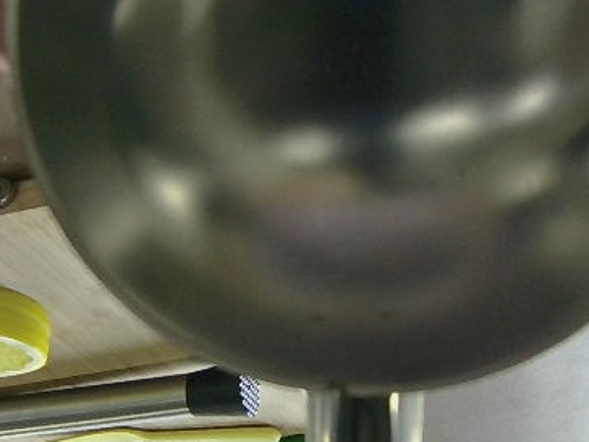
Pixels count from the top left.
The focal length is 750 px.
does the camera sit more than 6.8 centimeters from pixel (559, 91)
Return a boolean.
true

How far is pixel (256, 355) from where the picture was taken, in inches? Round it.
Pixel (256, 355) appears at a camera distance of 5 inches.

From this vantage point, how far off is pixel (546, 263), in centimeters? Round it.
Pixel (546, 263) is at a depth of 12 centimeters.

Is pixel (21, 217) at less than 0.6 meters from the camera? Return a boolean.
true

